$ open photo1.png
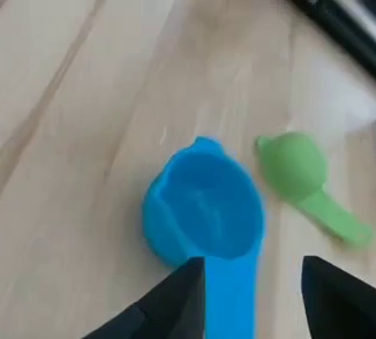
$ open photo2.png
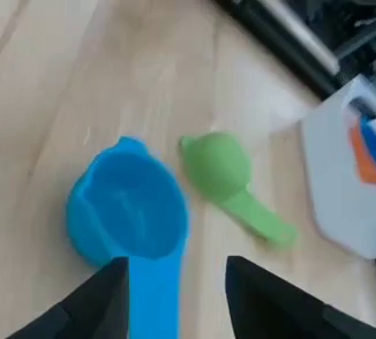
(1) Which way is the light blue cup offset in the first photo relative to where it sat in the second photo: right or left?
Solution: right
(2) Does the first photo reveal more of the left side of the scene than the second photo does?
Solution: yes
